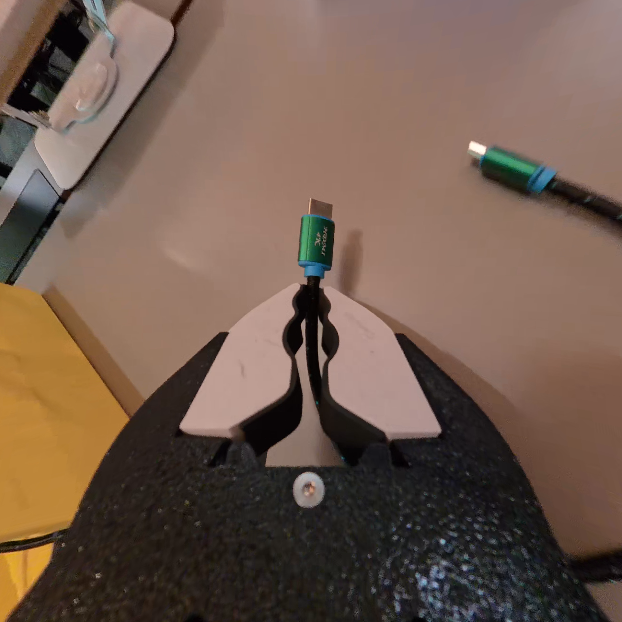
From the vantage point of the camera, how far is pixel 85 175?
0.31 metres

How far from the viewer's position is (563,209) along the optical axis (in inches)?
5.17

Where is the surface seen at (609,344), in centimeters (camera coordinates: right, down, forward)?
(13.4, 1.5, 11.7)

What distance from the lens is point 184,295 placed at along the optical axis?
0.22 m

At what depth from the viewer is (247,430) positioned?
64 millimetres

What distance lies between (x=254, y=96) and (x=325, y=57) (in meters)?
0.07

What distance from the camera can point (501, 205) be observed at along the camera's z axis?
0.466 feet

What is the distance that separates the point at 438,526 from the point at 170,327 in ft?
0.73

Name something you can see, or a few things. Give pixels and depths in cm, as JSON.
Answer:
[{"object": "pale beige tabletop", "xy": [303, 118], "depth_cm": 20.3}, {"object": "pale rounded stand", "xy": [110, 91], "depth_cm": 30.6}]

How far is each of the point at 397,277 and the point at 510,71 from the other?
13.5 centimetres

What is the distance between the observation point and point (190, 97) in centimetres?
25.9

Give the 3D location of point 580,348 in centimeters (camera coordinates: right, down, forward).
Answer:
(12.4, 1.7, 12.0)

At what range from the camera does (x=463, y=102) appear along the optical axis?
159 millimetres

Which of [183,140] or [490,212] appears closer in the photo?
[490,212]

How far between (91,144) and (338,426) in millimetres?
421

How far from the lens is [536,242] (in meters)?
0.13

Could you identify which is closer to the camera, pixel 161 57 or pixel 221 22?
pixel 221 22
